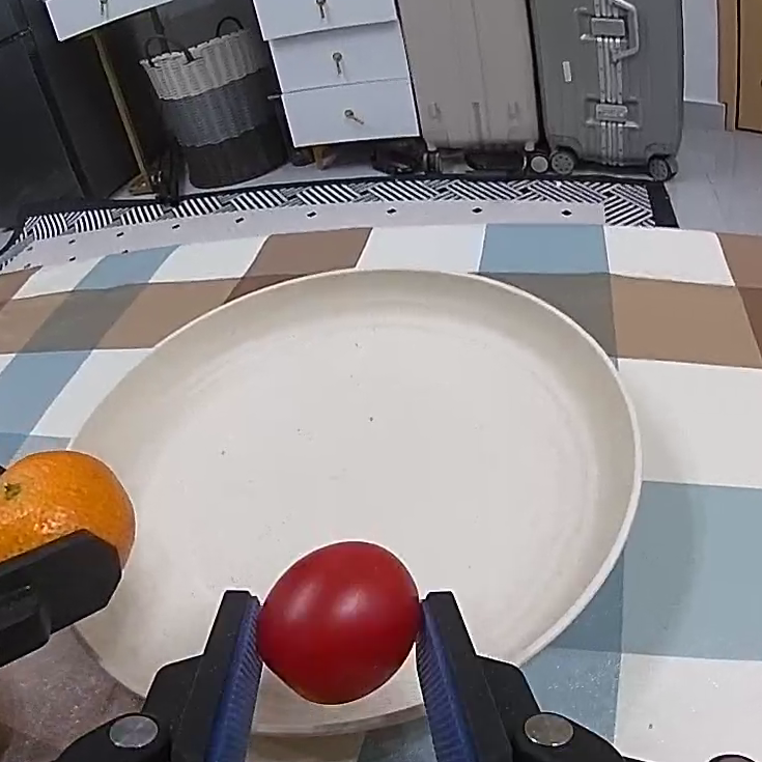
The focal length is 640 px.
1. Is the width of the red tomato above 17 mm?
yes
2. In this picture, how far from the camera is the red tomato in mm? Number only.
108
